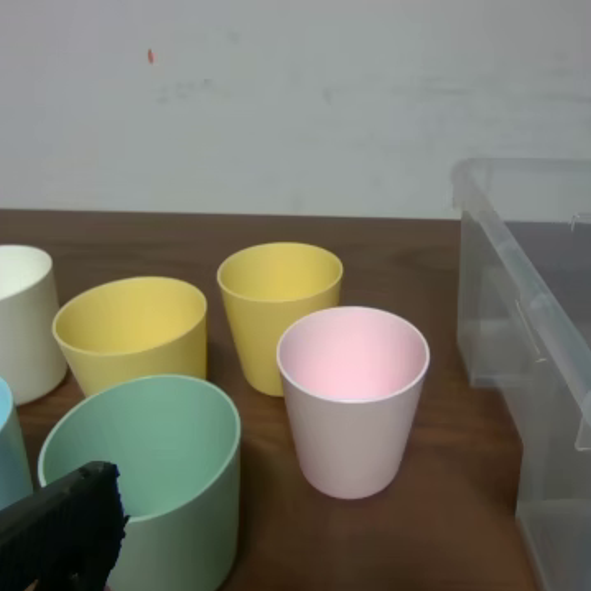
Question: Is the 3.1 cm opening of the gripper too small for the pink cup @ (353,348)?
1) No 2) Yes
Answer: 2)

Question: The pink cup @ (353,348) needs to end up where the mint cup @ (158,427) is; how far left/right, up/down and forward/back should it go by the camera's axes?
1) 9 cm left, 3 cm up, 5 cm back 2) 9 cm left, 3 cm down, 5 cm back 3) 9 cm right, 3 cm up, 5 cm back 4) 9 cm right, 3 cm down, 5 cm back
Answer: 2)

